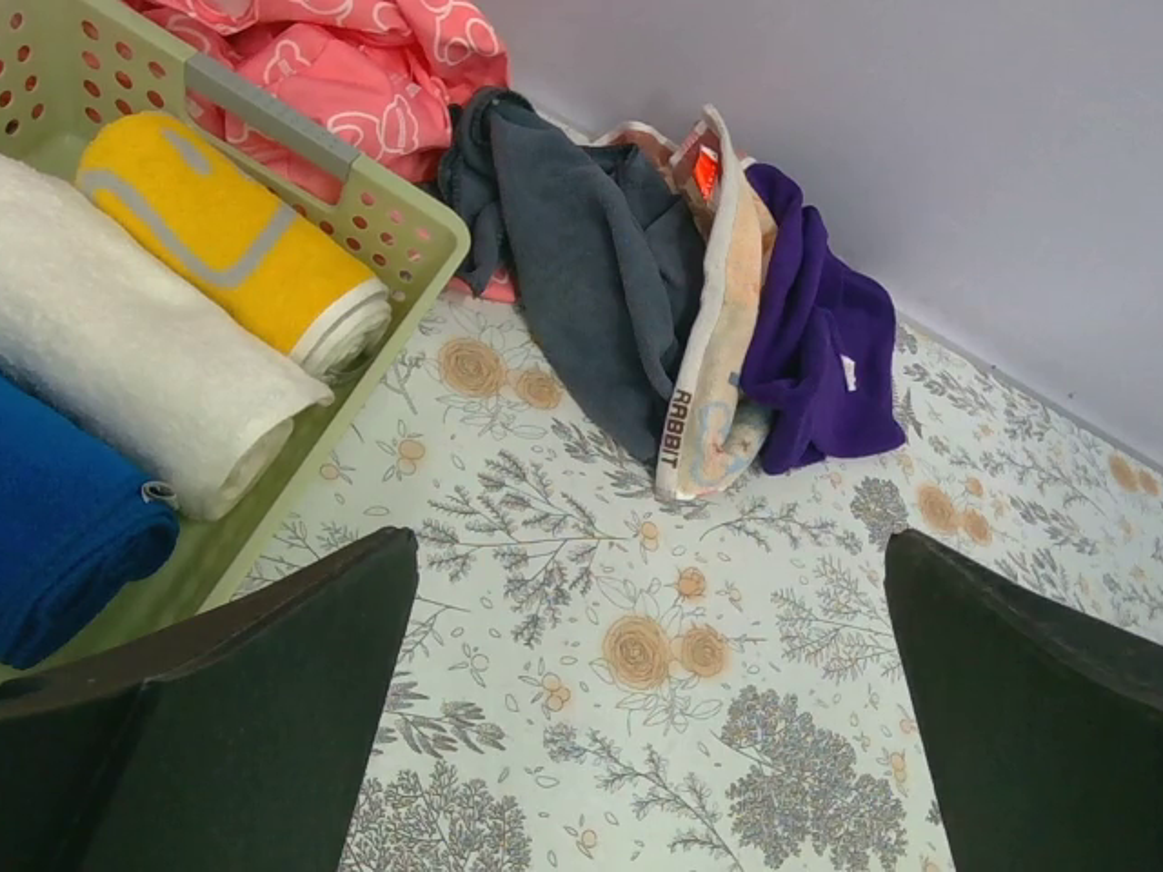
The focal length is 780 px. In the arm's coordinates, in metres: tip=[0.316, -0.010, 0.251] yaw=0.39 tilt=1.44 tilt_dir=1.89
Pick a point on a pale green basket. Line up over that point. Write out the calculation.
Pale green basket: pixel (15, 71)
Where the gripper would land: (379, 752)
Error right in the picture ≈ -0.209 m
Error up in the picture ≈ 0.245 m
Picture right, in the arm's axes = (cos(yaw), sin(yaw)) = (cos(0.39), sin(0.39)) = (0.925, 0.380)
Picture up, in the arm's axes = (-sin(yaw), cos(yaw)) = (-0.380, 0.925)
Move = error right · picture right + error up · picture up = -0.209 · (0.925, 0.380) + 0.245 · (-0.380, 0.925) = (-0.286, 0.147) m
New position = tip + move = (0.316, -0.010) + (-0.286, 0.147) = (0.030, 0.137) m
Distance to move = √((-0.286)² + 0.147²) = 0.322 m
Lined up already (within 0.02 m)? 0.322 ≥ 0.02, so no
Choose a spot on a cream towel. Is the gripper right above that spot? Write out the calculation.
Cream towel: pixel (15, 262)
Where the gripper would land: (379, 752)
Error right in the picture ≈ -0.172 m
Error up in the picture ≈ 0.144 m
Picture right, in the arm's axes = (cos(yaw), sin(yaw)) = (cos(0.39), sin(0.39)) = (0.925, 0.380)
Picture up, in the arm's axes = (-sin(yaw), cos(yaw)) = (-0.380, 0.925)
Move = error right · picture right + error up · picture up = -0.172 · (0.925, 0.380) + 0.144 · (-0.380, 0.925) = (-0.214, 0.068) m
New position = tip + move = (0.316, -0.010) + (-0.214, 0.068) = (0.102, 0.058) m
Distance to move = √((-0.214)² + 0.068²) = 0.225 m
Lined up (within 0.02 m)? 0.225 ≥ 0.02, so no
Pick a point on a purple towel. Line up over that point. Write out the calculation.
Purple towel: pixel (822, 344)
Where the gripper would land: (379, 752)
Error right in the picture ≈ 0.213 m
Error up in the picture ≈ 0.252 m
Picture right, in the arm's axes = (cos(yaw), sin(yaw)) = (cos(0.39), sin(0.39)) = (0.925, 0.380)
Picture up, in the arm's axes = (-sin(yaw), cos(yaw)) = (-0.380, 0.925)
Move = error right · picture right + error up · picture up = 0.213 · (0.925, 0.380) + 0.252 · (-0.380, 0.925) = (0.101, 0.314) m
New position = tip + move = (0.316, -0.010) + (0.101, 0.314) = (0.417, 0.304) m
Distance to move = √(0.101² + 0.314²) = 0.330 m
Lined up already (within 0.02 m)? 0.330 ≥ 0.02, so no
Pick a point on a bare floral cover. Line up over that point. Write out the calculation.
Bare floral cover: pixel (646, 718)
Where the gripper would land: (379, 752)
Error right in the picture ≈ 0.127 m
Error up in the picture ≈ 0.027 m
Picture right, in the arm's axes = (cos(yaw), sin(yaw)) = (cos(0.39), sin(0.39)) = (0.925, 0.380)
Picture up, in the arm's axes = (-sin(yaw), cos(yaw)) = (-0.380, 0.925)
Move = error right · picture right + error up · picture up = 0.127 · (0.925, 0.380) + 0.027 · (-0.380, 0.925) = (0.107, 0.073) m
New position = tip + move = (0.316, -0.010) + (0.107, 0.073) = (0.423, 0.063) m
Distance to move = √(0.107² + 0.073²) = 0.130 m
Lined up already (within 0.02 m)? 0.130 ≥ 0.02, so no
